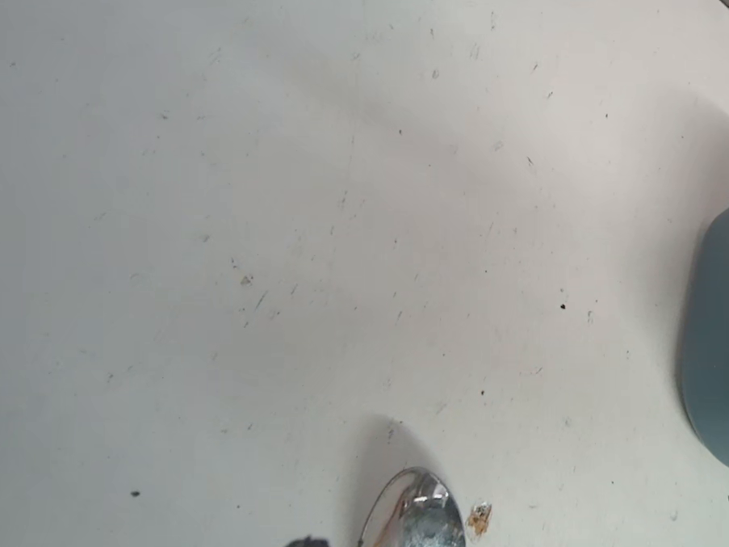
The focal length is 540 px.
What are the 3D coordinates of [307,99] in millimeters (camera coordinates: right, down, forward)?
(-21, -67, 237)

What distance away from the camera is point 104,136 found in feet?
0.700

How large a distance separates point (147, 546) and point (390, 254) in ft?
0.365

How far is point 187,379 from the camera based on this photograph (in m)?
0.198

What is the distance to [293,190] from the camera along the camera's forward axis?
0.736ft

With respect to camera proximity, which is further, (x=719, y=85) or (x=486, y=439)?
(x=719, y=85)

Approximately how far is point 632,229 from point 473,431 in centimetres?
13.6

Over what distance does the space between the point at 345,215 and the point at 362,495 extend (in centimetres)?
9.6

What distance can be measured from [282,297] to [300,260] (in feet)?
0.047

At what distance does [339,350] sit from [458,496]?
6.7 cm

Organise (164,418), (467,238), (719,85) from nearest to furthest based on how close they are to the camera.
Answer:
1. (164,418)
2. (467,238)
3. (719,85)

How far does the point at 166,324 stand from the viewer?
0.201 metres

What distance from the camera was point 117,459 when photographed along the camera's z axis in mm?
189

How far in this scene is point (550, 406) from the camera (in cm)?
22.6

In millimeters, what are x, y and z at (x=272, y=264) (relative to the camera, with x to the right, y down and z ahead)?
(-30, -3, 214)

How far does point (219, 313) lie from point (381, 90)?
0.366 ft

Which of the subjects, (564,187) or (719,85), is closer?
(564,187)

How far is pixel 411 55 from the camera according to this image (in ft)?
0.845

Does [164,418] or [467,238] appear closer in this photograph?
[164,418]

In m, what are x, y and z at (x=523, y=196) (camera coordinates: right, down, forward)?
(0.076, -0.034, 0.252)

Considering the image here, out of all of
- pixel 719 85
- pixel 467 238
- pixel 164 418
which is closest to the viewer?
pixel 164 418

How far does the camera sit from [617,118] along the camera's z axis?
288 mm

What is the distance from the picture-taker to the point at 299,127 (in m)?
0.233
